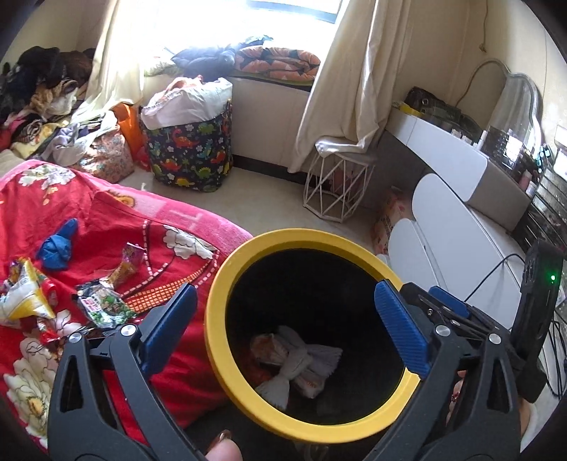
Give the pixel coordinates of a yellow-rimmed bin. (227, 284)
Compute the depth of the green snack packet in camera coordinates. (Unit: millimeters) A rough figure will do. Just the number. 152
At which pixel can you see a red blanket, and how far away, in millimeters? (106, 213), 238mm
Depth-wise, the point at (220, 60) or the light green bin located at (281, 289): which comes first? not in frame
